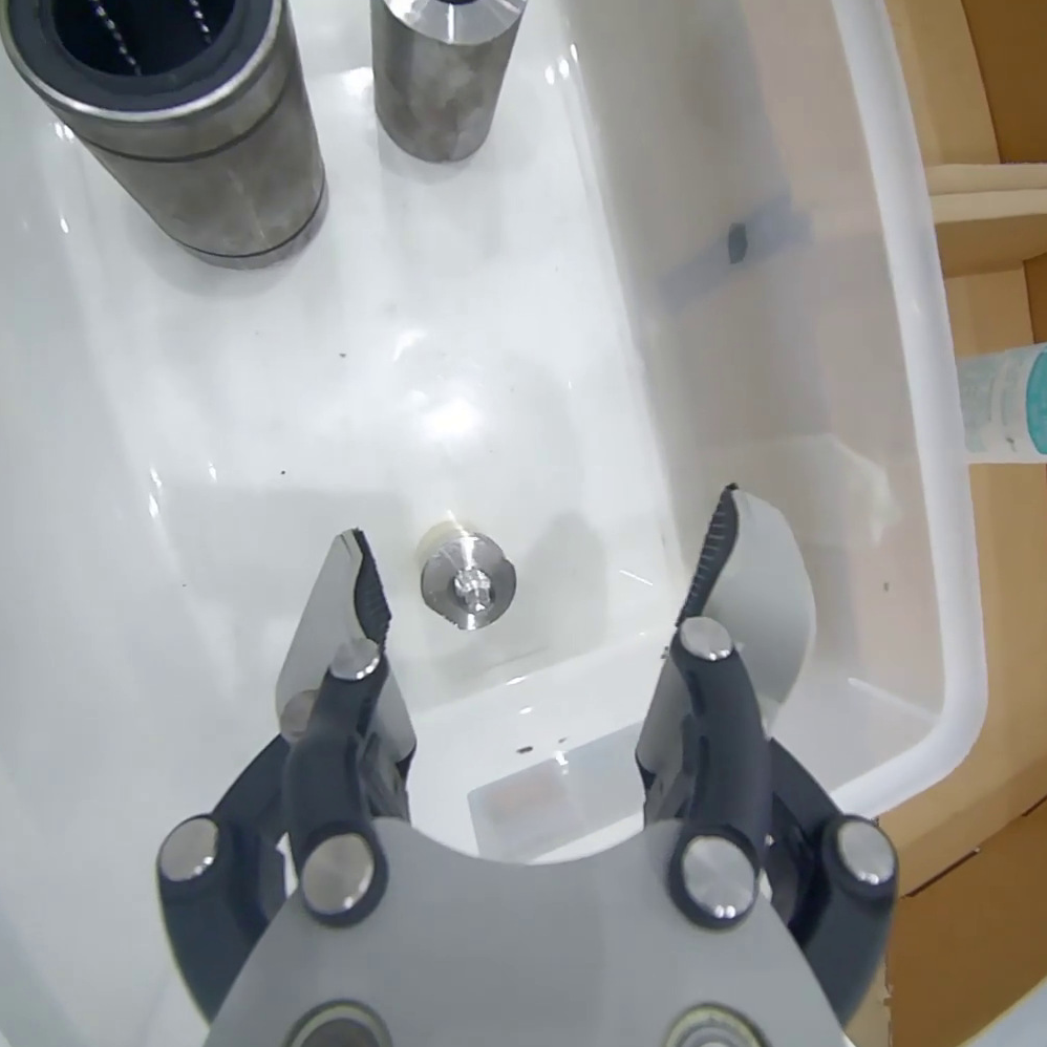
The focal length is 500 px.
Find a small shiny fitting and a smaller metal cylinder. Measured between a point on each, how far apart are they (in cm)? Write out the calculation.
Small shiny fitting: pixel (466, 590), depth ~ 15.6 cm
Smaller metal cylinder: pixel (443, 73), depth ~ 12.1 cm
Offset in the image plane ~ 13.4 cm
Depth offset = 15.6 - 12.1 = 3.5 cm
Straight-line distance = sqrt(offset in the image plane**2 + depth offset**2) = sqrt(13.4**2 + 3.5**2) = 13.8 cm
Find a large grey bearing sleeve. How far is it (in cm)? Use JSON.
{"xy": [175, 123], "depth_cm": 8.7}
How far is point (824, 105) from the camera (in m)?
0.094
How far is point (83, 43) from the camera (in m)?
0.088
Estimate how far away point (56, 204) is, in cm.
13.3
